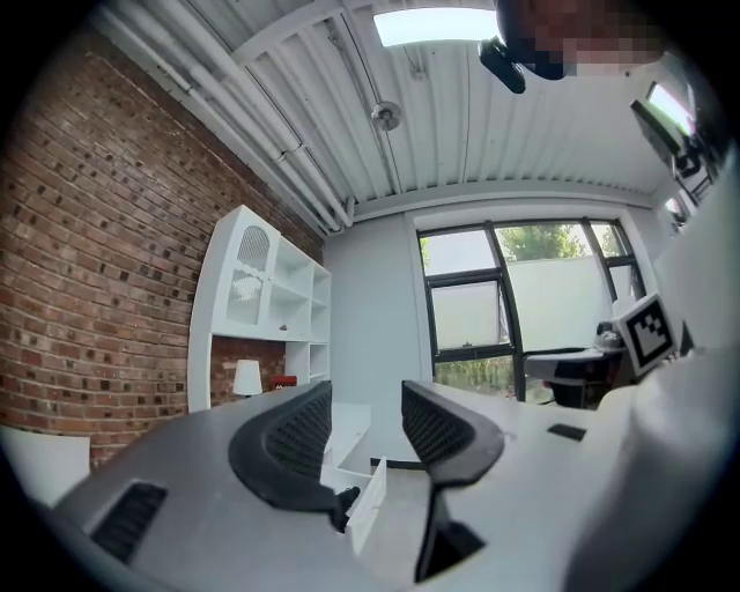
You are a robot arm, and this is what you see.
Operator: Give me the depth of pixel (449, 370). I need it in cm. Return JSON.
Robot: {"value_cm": 171.8}
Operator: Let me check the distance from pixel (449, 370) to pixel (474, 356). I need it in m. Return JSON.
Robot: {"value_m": 0.310}
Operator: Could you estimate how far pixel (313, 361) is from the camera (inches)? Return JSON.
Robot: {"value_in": 57.8}
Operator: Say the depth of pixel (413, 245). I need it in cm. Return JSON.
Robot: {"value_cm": 184.6}
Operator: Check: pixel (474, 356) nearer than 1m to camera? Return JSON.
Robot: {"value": false}
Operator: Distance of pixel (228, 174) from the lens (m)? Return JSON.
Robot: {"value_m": 0.912}
